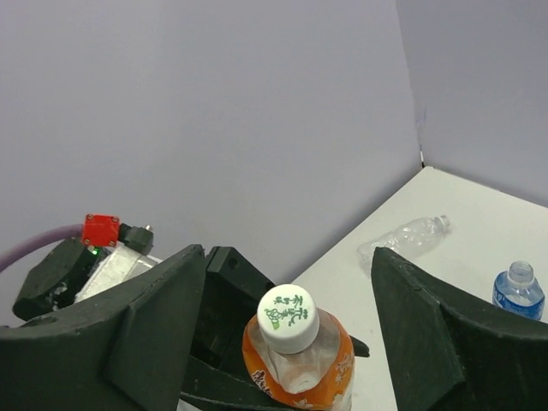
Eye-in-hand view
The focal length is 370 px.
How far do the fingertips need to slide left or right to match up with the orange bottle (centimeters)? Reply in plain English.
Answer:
The TCP must translate sideways to align with the orange bottle, by 0.5 centimetres right.
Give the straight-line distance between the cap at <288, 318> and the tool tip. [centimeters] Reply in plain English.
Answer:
Measured at the fingertips, my distance to the cap at <288, 318> is 4.8 centimetres.
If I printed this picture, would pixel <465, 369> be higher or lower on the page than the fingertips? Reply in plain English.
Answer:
In the picture, pixel <465, 369> appears lower than the fingertips.
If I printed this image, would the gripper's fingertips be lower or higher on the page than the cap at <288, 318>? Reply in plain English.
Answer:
In the image, the gripper's fingertips appear higher than the cap at <288, 318>.
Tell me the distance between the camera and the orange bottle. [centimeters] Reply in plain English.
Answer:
Measured from the camera, the orange bottle is 19.0 centimetres away.
